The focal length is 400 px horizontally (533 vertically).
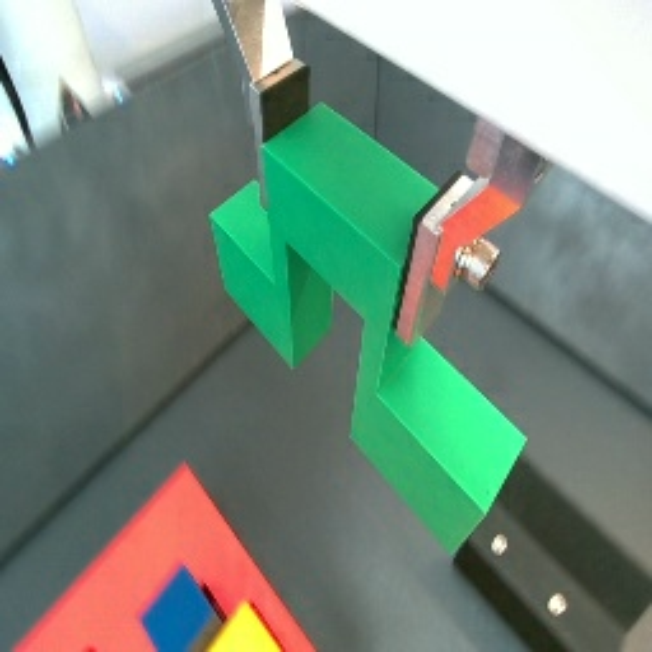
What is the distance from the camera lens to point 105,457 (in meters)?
0.376

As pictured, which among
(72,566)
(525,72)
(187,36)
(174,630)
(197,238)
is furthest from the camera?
(187,36)

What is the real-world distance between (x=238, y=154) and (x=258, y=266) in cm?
26.4

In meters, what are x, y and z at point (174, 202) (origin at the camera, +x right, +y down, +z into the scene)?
(-0.144, -0.095, 0.397)

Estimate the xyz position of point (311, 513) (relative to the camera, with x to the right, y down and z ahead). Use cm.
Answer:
(-0.6, 12.3, 35.3)

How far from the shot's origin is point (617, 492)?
1.197ft

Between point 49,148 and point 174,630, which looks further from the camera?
point 49,148

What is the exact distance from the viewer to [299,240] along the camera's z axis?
159 mm

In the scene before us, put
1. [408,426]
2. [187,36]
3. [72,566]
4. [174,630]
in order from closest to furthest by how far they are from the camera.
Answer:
1. [408,426]
2. [174,630]
3. [72,566]
4. [187,36]

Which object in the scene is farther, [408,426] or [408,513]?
[408,513]

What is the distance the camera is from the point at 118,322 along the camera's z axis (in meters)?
0.371

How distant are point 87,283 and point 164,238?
0.249 ft

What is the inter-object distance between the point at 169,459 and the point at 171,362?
72mm

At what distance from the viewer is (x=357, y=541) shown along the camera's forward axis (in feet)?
1.123

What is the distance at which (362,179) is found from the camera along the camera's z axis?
14.1 cm

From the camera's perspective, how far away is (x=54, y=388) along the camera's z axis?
344mm

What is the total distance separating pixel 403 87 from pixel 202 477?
1.355 ft

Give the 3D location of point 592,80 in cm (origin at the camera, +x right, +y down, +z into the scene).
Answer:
(4.0, -2.7, 5.8)

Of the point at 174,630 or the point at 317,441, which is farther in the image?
the point at 317,441

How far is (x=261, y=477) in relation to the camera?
0.368 meters

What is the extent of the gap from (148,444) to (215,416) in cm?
6.5

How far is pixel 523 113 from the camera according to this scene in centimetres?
6.4

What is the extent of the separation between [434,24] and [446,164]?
44.0 cm
